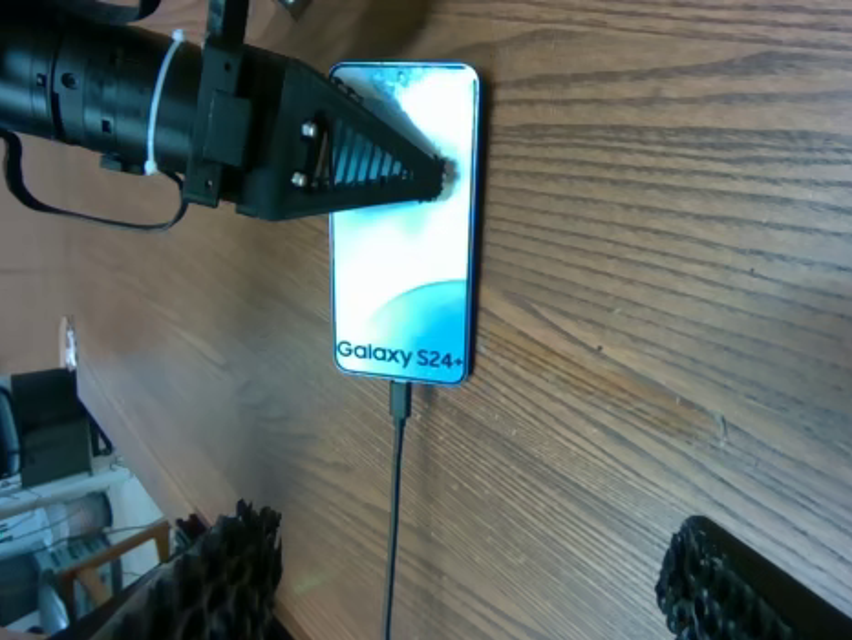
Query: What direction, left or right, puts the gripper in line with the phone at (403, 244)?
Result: Left
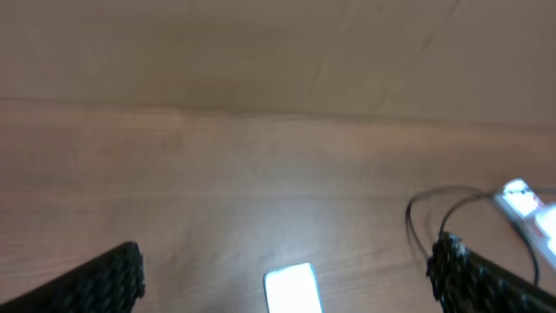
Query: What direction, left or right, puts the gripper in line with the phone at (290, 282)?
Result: Right
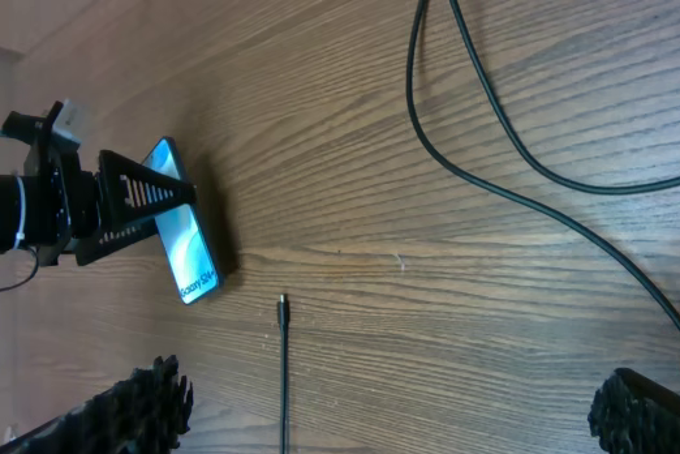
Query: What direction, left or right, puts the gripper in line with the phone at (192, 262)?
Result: Left
